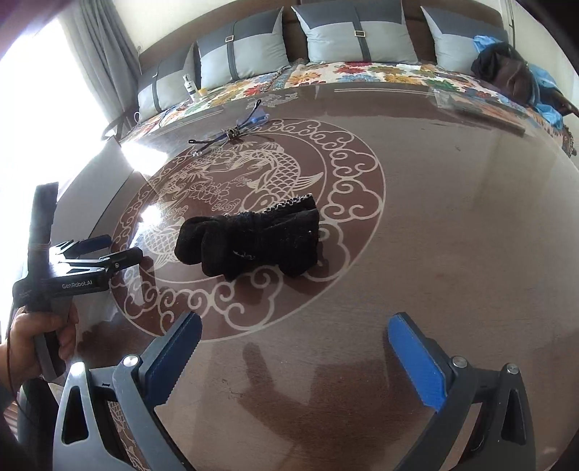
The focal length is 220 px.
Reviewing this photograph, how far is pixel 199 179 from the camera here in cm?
25.9

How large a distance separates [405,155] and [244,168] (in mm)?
180

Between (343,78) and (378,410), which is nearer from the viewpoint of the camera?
(378,410)

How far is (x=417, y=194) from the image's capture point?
0.549 feet

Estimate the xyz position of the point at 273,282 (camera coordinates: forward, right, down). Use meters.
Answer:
(0.154, -0.014, 0.024)

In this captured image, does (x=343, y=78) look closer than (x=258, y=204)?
No

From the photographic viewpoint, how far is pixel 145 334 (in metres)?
0.15

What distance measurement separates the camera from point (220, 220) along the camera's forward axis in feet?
0.47

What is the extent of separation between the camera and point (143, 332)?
0.15 metres

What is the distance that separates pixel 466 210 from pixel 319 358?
0.547 ft

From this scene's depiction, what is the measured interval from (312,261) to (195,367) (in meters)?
0.11

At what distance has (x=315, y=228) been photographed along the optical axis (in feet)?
0.45

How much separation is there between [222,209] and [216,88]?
3.959 ft

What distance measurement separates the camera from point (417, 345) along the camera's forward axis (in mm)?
77

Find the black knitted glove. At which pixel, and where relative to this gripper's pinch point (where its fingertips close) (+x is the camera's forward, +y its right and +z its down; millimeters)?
[253, 242], offset (14, -27, -40)

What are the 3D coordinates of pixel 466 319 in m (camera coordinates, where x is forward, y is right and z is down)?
(0.105, 0.110, 0.045)

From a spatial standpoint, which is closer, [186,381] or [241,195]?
[186,381]

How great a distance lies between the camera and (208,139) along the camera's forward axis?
336mm
